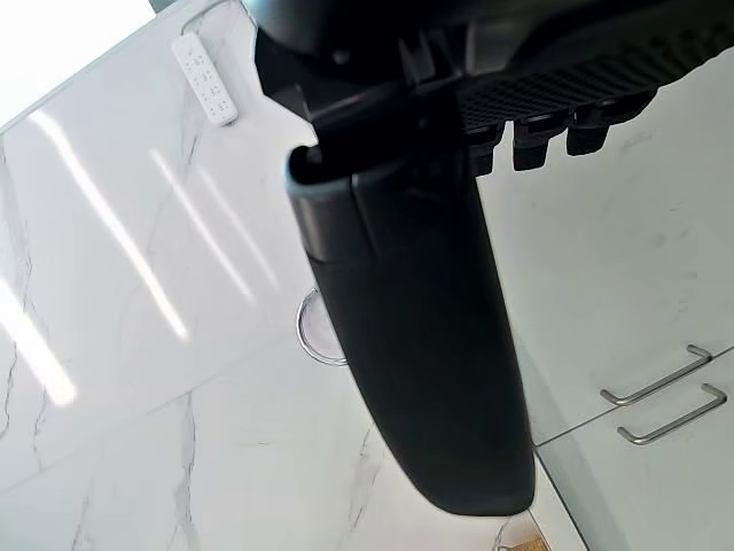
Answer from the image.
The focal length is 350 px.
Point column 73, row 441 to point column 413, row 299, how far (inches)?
28.4 in.

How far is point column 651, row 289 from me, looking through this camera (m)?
0.519 m.

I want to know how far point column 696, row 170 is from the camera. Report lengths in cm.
52.9 cm.

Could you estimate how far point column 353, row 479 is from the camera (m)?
0.539 m.

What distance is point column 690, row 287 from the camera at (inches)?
21.0 in.

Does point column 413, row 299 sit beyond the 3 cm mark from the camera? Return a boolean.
True

